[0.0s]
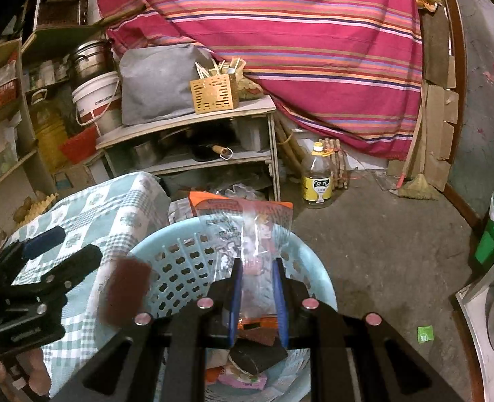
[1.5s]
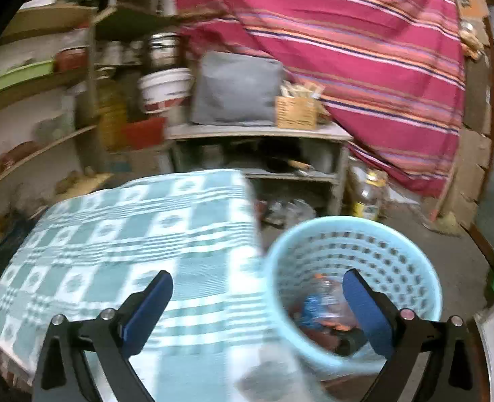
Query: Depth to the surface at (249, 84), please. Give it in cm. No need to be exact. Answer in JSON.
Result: {"result_cm": 77}
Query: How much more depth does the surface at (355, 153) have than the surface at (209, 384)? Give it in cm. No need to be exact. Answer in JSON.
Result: {"result_cm": 96}
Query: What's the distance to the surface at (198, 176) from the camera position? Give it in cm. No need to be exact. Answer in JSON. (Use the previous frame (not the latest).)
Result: {"result_cm": 105}
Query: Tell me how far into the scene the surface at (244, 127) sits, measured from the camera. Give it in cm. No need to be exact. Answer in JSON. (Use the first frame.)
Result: {"result_cm": 79}
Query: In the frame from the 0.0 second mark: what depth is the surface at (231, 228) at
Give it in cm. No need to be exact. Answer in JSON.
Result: {"result_cm": 14}
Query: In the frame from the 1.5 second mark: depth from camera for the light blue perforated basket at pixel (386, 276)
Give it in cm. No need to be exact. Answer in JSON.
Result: {"result_cm": 29}
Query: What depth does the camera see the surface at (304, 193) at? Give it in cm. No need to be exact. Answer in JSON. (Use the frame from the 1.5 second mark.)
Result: {"result_cm": 108}
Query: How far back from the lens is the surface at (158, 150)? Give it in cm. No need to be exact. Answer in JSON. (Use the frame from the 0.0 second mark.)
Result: {"result_cm": 91}
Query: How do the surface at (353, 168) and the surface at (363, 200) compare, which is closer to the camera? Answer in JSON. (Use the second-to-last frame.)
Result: {"result": "surface at (363, 200)"}
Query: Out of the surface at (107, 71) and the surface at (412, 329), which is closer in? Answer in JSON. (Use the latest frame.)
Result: {"result": "surface at (412, 329)"}
